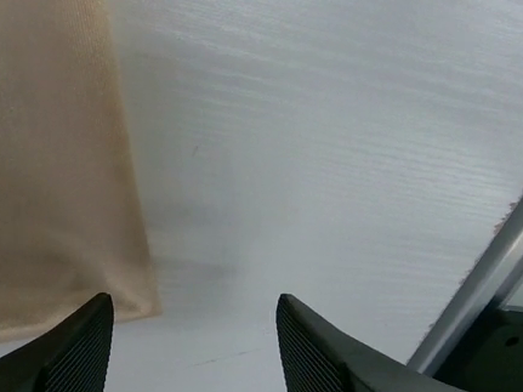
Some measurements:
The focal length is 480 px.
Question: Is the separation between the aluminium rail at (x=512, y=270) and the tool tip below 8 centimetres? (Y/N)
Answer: N

